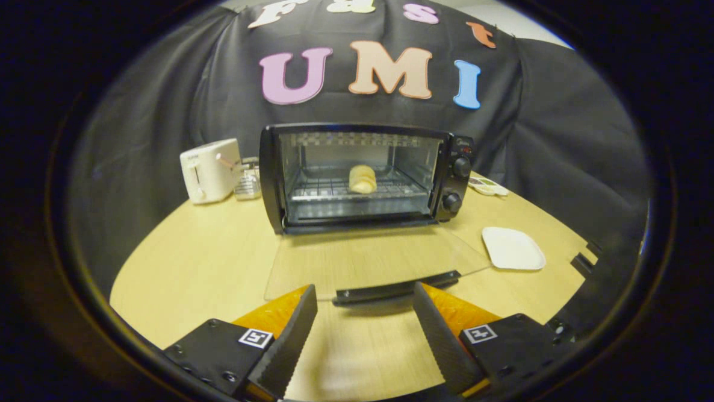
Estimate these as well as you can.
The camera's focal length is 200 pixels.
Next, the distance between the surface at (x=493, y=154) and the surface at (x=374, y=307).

Best guess: 106.3 centimetres.

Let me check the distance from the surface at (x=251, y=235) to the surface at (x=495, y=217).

The distance is about 54.8 centimetres.

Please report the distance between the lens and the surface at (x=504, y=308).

16.7 centimetres from the camera.

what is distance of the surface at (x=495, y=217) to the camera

Maybe 40.4 centimetres.

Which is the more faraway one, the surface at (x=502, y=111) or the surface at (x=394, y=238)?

The surface at (x=502, y=111) lies farther out.

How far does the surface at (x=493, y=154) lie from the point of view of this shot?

The depth is 85.1 centimetres.

